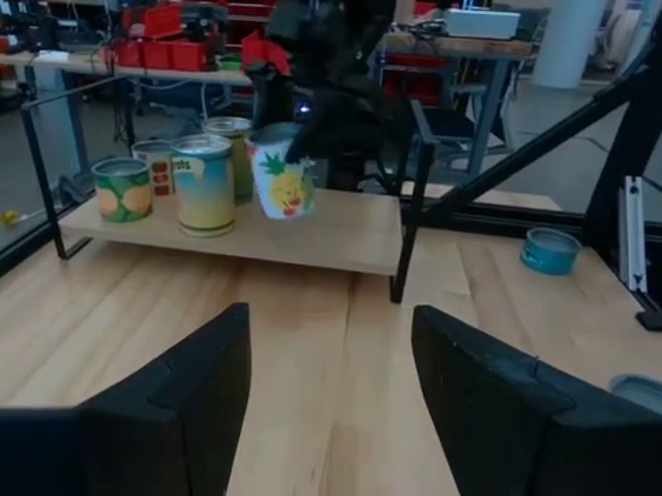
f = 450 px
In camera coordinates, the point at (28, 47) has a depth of 2.383m.
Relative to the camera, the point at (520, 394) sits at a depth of 0.067m.
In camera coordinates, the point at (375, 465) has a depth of 0.325m.
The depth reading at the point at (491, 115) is 2.393m.
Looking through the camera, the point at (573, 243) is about 0.600m away.
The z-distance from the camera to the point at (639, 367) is 0.448m.
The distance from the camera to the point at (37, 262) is 0.507m.
